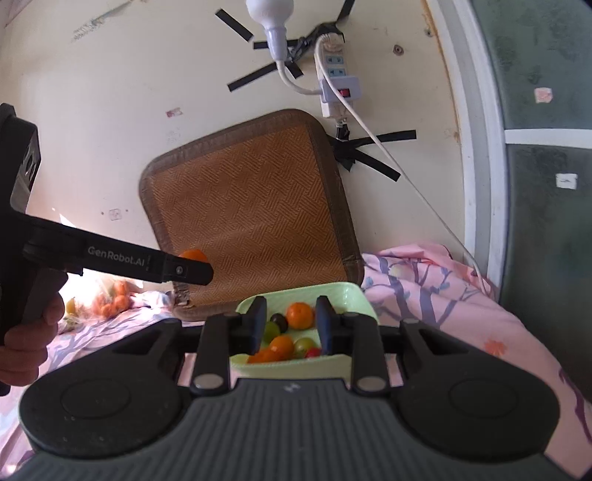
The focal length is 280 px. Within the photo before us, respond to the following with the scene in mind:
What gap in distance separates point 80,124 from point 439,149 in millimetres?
801

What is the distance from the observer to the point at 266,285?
52.4 cm

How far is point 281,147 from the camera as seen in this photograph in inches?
18.33

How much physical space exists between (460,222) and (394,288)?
231 millimetres

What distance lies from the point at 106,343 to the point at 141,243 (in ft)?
0.784

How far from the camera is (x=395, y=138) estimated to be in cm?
46.8

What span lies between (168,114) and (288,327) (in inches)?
17.86

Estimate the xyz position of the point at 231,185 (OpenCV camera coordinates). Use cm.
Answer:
(-10.7, -9.7, 49.0)

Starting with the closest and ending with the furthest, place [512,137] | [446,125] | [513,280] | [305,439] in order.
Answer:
1. [305,439]
2. [512,137]
3. [513,280]
4. [446,125]

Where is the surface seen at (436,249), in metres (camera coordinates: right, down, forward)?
(0.284, 0.023, 0.485)

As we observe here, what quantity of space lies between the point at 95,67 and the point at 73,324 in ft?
1.948

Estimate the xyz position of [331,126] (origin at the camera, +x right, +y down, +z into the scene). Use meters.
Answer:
(0.074, -0.200, 0.464)

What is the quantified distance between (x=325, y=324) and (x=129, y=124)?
0.583m

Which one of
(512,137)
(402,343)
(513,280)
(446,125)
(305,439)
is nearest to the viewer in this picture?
(305,439)

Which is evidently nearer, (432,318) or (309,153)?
(432,318)

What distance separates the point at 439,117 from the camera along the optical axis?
0.451m

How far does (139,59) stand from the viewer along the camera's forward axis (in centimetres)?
43.2

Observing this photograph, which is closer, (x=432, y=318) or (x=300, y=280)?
(x=432, y=318)

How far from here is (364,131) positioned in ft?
1.541

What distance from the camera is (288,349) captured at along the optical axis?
0.310m

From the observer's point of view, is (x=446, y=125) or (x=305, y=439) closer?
(x=305, y=439)

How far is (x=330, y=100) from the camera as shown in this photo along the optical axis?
1.294 ft

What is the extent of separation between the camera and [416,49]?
41.3 centimetres
